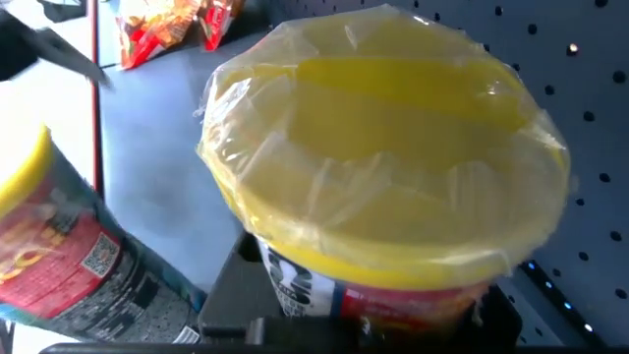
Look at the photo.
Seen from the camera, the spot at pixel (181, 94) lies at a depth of 448 mm.
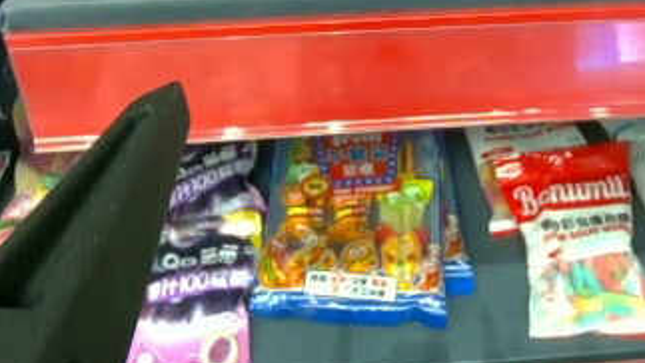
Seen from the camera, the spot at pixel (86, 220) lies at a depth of 93 mm.
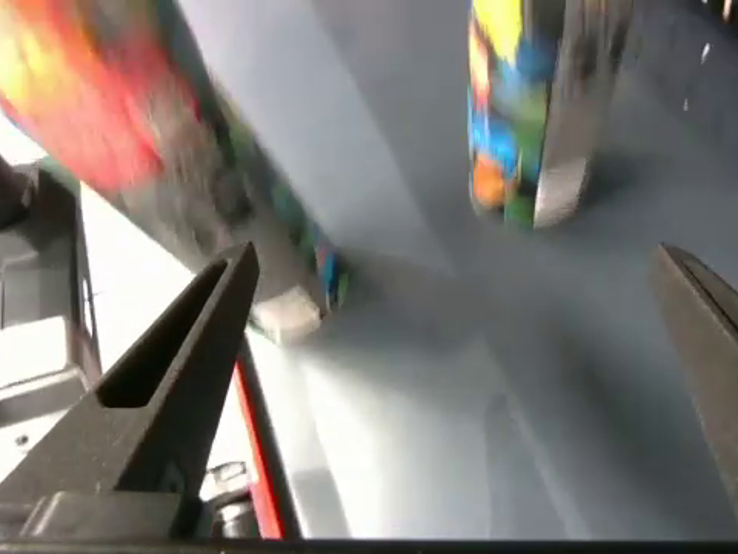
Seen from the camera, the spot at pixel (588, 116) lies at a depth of 202 mm.
